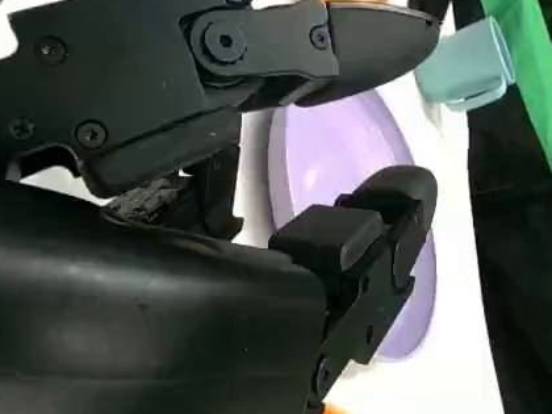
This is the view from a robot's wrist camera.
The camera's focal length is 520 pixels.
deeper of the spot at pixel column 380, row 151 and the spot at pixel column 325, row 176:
spot at pixel column 380, row 151
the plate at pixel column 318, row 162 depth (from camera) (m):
0.334
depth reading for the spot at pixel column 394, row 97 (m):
0.468
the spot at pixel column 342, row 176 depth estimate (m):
0.354
